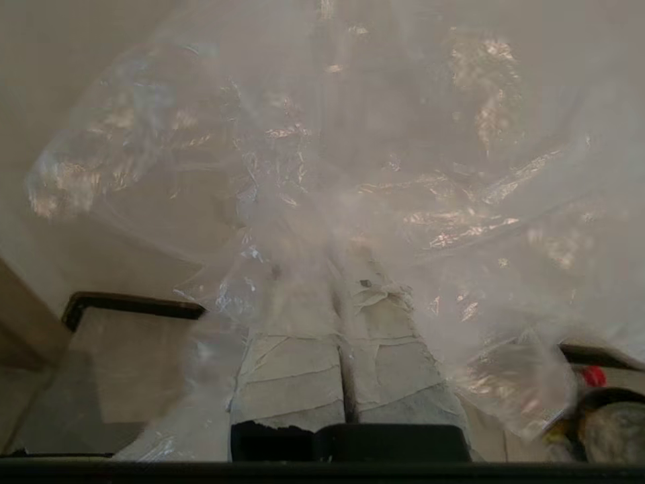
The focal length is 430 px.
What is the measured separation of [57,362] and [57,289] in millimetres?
139

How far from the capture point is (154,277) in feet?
2.530

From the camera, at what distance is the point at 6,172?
575 mm

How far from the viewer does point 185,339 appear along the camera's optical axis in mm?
820

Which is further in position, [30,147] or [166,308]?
[166,308]

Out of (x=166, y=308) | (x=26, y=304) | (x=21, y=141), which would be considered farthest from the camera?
(x=166, y=308)

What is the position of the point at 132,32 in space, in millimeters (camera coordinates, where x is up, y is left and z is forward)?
(201, 183, 402)

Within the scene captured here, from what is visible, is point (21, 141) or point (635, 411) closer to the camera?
point (21, 141)

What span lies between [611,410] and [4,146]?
960 mm

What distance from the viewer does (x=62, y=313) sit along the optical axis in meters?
0.802

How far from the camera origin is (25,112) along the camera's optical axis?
488mm

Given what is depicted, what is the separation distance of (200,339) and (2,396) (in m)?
0.371

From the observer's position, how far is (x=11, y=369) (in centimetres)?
77.2

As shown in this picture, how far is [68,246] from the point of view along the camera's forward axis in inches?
28.11

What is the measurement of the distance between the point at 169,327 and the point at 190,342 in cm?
5.7

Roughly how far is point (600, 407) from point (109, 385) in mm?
822

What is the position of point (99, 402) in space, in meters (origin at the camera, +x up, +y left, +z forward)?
(-0.287, 0.397, 0.740)

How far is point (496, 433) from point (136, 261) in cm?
66.5

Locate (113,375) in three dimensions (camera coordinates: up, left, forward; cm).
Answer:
(-24.7, 38.7, 77.0)

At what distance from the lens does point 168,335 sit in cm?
82.4

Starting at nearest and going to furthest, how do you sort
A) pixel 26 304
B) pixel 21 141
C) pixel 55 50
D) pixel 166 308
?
pixel 55 50 < pixel 21 141 < pixel 26 304 < pixel 166 308

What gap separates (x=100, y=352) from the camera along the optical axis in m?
0.798
